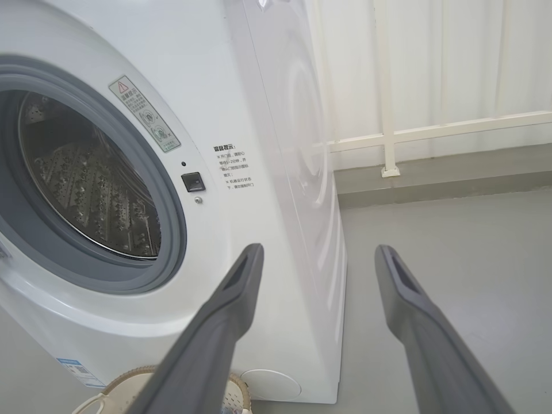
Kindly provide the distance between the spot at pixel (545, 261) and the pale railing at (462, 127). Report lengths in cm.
49.5 cm.

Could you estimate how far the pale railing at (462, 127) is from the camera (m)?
0.885 m.

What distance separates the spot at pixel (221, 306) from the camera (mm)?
77 mm.

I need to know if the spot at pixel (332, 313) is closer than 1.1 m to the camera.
Yep.

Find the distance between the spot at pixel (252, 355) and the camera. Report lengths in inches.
17.3 in.

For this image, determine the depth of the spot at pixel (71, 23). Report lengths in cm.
26.0 cm.

